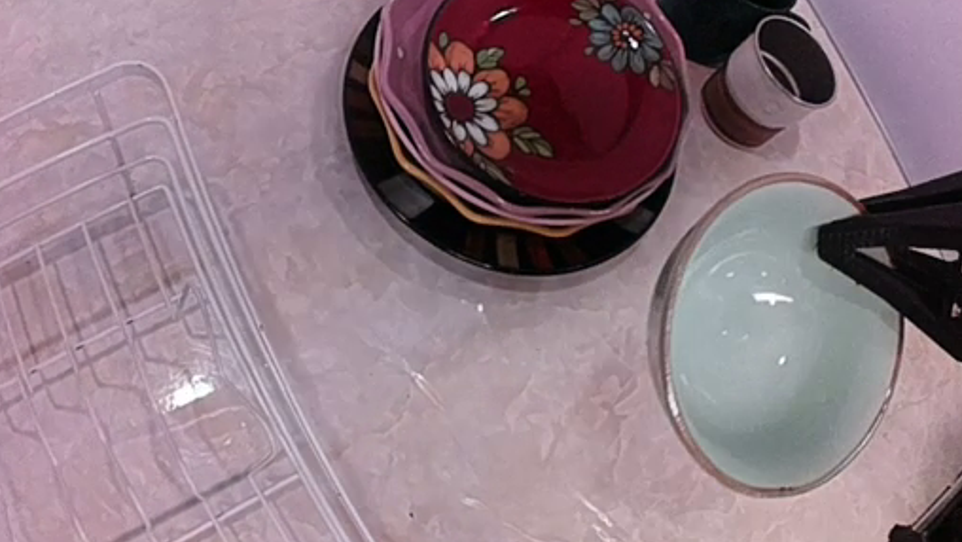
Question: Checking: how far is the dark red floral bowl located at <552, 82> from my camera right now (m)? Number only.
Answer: 0.384

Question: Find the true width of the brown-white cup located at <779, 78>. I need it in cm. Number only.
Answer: 7.0

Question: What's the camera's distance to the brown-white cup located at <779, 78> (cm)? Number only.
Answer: 45.9

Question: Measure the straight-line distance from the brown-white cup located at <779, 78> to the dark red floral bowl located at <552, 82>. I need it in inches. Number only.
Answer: 7.1

